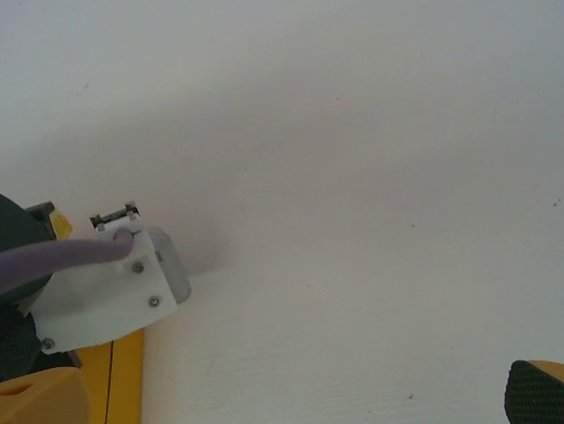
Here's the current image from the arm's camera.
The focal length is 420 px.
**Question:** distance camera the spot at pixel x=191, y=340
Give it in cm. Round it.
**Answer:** 26

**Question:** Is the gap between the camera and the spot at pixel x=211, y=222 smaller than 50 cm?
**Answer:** Yes

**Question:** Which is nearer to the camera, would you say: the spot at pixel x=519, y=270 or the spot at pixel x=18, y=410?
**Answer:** spot at pixel x=18, y=410

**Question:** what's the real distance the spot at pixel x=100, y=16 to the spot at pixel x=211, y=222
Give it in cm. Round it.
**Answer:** 23

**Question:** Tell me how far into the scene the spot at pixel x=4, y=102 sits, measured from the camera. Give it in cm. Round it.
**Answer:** 38

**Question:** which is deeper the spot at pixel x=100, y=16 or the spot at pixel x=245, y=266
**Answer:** spot at pixel x=100, y=16

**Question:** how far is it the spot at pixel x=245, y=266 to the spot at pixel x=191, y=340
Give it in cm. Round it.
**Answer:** 6

